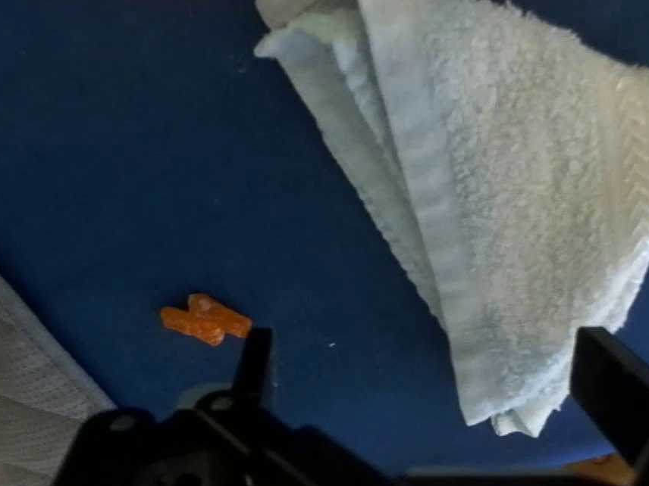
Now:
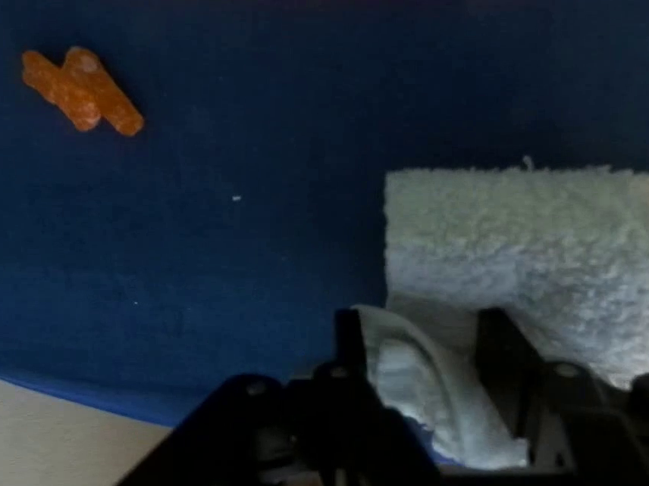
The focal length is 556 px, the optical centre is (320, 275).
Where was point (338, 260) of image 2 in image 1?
[420, 357]
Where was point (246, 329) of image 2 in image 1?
[374, 423]
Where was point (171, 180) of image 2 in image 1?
[284, 349]
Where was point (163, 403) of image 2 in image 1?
out of view
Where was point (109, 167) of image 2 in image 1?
[239, 356]
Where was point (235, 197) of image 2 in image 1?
[331, 344]
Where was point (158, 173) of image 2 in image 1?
[274, 348]
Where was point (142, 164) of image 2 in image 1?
hidden
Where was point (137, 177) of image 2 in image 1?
hidden
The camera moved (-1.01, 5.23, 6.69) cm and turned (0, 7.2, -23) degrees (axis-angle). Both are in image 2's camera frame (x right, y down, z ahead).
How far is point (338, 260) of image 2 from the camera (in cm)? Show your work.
Same point in image 1: (420, 357)
Lens distortion: small
With the camera's turn undone = (420, 357) rotated by (0, -7.2, 23) degrees = (312, 375)
Disparity in y = 375 - 260 = 115 px
Pixels from centre = 375 - 275 = 100 px
Depth = (focal length · move down - pixels from centre · move ahead) / disparity = (556 · 5.23 - 100 · 6.69) / 115 = (2907.88 - 669) / 115 = 2238.88 / 115 = 19.5 cm
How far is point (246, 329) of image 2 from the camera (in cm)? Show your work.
Same point in image 1: (374, 423)
Lens distortion: small
With the camera's turn undone = (374, 423) rotated by (0, -7.2, 23) degrees = (244, 419)
Disparity in y = 419 - 329 = 90 px
Pixels from centre = 419 - 275 = 144 px
Depth = (focal length · move down - pixels from centre · move ahead) / disparity = (556 · 5.23 - 144 · 6.69) / 90 = (2907.88 - 963.36) / 90 = 1944.52 / 90 = 21.6 cm
